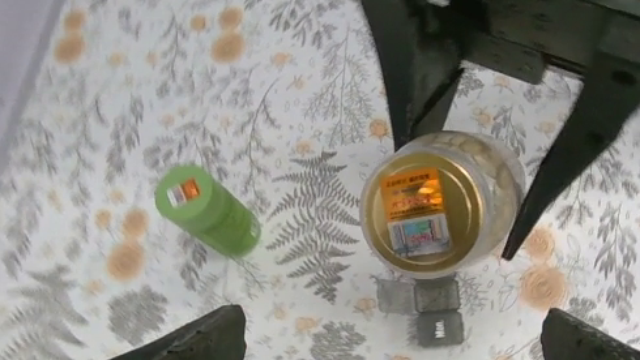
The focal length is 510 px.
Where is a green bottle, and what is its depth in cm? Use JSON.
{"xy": [192, 198], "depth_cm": 40.5}
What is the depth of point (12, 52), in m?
0.596
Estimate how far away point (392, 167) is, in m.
0.154
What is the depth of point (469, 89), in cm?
52.3
